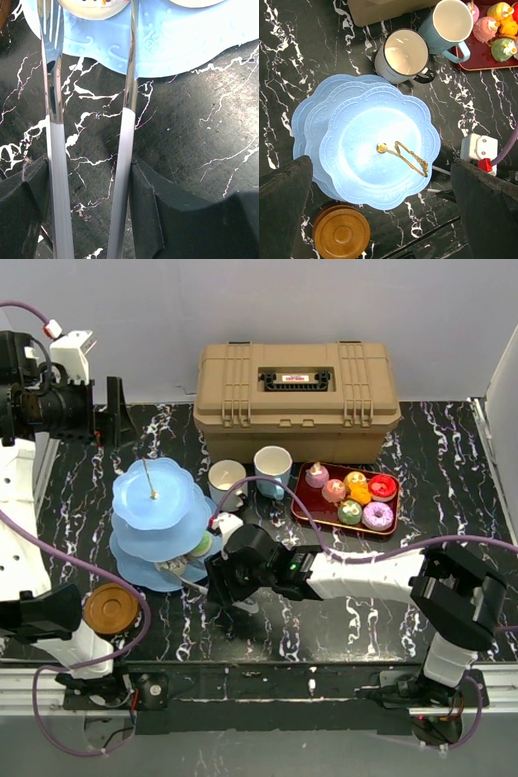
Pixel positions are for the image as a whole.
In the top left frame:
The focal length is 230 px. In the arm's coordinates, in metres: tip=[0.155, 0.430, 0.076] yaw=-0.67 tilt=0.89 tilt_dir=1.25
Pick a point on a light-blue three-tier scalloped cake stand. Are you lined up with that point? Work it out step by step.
Light-blue three-tier scalloped cake stand: at (218, 32)
Where the gripper would land if it went straight down: (118, 148)
Offset right in the picture ≈ 0.075 m
Offset up in the picture ≈ 0.082 m
Picture right, in the arm's axes = (cos(yaw), sin(yaw)) = (cos(-0.67), sin(-0.67)) = (0.784, -0.621)
Picture up, in the arm's axes = (-sin(yaw), cos(yaw)) = (0.621, 0.784)
Move = offset right × picture right + offset up × picture up = 0.075 × (0.784, -0.621) + 0.082 × (0.621, 0.784) = (0.110, 0.018) m
New position = tip + move = (0.155, 0.430) + (0.110, 0.018) = (0.265, 0.448) m
Distance to move = √(0.110² + 0.018²) = 0.111 m
Lined up (within 0.02 m)? 0.111 ≥ 0.02, so no
